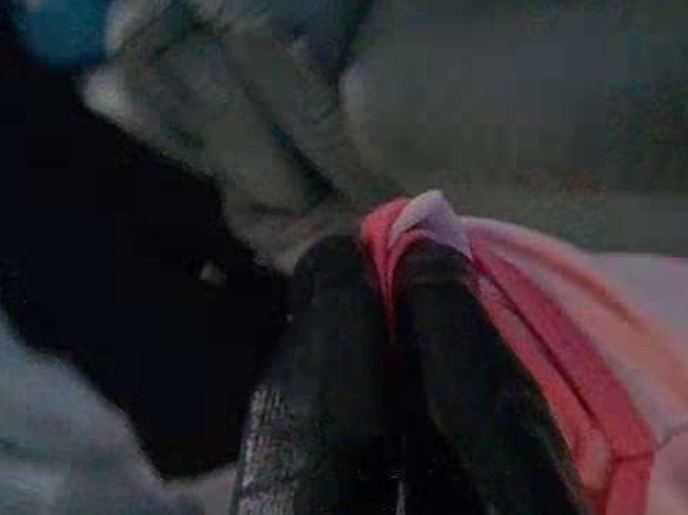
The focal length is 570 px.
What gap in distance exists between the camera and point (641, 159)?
21.54 inches

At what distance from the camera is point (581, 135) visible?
558mm

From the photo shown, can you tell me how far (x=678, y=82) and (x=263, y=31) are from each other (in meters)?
0.451

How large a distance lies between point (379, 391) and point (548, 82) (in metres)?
0.560

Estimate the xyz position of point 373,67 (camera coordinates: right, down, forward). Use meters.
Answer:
(0.035, -0.225, 0.663)

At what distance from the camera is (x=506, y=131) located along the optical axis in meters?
0.597

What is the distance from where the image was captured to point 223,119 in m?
0.934

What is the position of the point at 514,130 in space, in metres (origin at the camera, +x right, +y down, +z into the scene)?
(0.179, -0.134, 0.591)

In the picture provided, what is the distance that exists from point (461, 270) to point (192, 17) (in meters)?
0.789

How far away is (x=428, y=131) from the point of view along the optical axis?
652 mm

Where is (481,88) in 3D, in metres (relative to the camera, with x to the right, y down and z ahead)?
(0.144, -0.178, 0.590)

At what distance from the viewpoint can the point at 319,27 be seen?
64.6 cm

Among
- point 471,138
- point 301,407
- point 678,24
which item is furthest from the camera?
point 471,138

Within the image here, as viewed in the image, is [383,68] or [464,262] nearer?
[464,262]

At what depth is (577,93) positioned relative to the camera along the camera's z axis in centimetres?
53.9

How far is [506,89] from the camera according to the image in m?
0.575

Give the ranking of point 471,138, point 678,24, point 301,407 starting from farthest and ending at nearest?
1. point 471,138
2. point 678,24
3. point 301,407

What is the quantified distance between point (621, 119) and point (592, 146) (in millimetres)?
41

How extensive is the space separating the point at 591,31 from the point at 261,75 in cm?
44.2

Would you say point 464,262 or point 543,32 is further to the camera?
point 543,32

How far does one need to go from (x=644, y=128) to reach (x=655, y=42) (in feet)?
0.252

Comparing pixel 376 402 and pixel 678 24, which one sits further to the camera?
pixel 678 24

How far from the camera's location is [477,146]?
2.072ft
